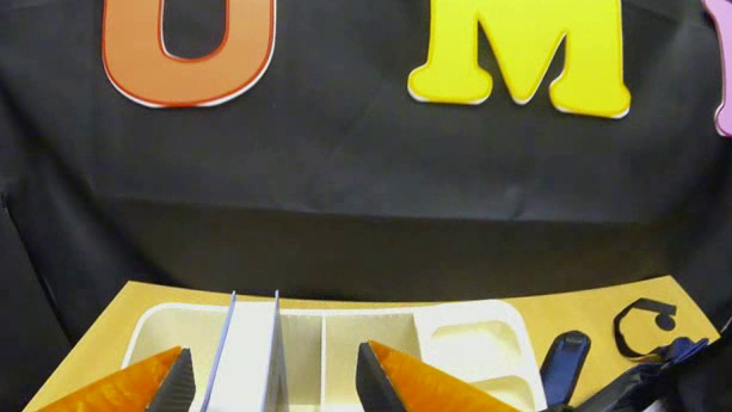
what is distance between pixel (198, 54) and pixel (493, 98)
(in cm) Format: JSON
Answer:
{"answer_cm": 38.8}
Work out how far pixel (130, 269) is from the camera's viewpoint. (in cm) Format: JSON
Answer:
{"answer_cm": 56.8}
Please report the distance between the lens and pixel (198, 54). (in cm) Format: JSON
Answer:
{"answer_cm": 42.0}
